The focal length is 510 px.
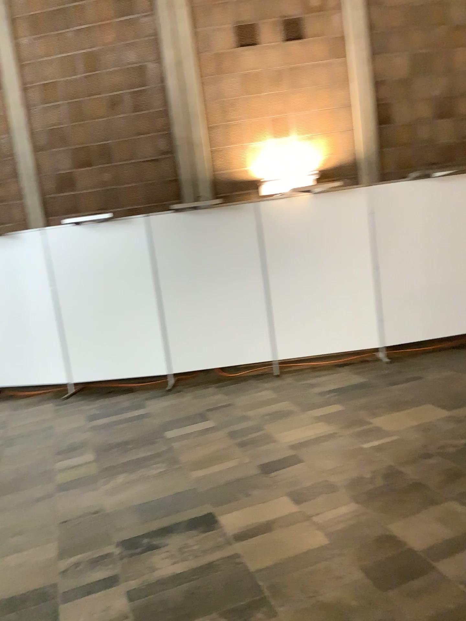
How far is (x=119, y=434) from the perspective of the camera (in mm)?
4617

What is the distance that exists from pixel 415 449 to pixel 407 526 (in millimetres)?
940

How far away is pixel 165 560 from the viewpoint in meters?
2.70

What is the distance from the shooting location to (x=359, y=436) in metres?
3.87

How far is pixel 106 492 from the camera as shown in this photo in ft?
11.6

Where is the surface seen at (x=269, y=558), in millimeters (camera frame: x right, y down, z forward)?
(191, 1296, 2611)

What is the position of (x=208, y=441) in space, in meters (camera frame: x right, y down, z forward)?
(-0.19, 1.13, 4.20)

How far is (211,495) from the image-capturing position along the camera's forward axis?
130 inches

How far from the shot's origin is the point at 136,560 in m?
2.73

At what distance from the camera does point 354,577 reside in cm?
239

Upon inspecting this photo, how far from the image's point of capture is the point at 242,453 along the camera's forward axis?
3873 mm

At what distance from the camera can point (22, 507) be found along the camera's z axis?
3.50m

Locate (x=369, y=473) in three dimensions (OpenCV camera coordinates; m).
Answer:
(0.88, 1.09, 3.30)

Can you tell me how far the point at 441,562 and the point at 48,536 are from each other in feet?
7.26
